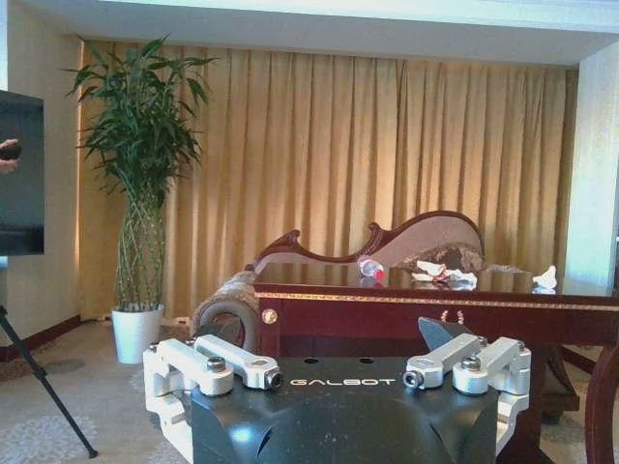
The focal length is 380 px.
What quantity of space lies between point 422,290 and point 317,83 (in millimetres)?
2517

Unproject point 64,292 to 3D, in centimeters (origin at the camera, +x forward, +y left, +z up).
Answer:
(297.7, 194.0, -44.2)

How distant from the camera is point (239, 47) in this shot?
3.09m

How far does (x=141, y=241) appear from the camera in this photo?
250.3cm

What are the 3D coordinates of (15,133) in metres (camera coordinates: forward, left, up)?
(2.114, 1.649, 0.574)

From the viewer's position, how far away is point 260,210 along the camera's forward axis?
10.515 feet

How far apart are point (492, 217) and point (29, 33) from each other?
371.9 centimetres

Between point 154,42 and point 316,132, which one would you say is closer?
point 154,42

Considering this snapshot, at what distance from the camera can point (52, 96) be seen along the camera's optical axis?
8.994 feet

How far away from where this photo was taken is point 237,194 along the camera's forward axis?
3.19 metres

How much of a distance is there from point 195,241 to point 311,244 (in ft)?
3.18

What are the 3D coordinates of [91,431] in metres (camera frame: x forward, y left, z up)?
(1.731, 1.006, -0.897)

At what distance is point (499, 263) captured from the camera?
3.29 metres

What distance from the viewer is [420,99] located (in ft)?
10.59

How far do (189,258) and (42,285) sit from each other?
1.04 m

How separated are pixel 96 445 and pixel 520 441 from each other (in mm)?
1811

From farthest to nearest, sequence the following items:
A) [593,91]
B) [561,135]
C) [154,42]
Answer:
1. [561,135]
2. [593,91]
3. [154,42]

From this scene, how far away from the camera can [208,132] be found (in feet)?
10.34

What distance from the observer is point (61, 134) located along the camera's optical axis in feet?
9.39

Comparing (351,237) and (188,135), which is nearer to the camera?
(188,135)

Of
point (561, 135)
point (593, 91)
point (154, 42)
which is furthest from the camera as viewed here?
point (561, 135)

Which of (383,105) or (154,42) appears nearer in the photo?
(154,42)

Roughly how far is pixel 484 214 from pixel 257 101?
7.100 ft
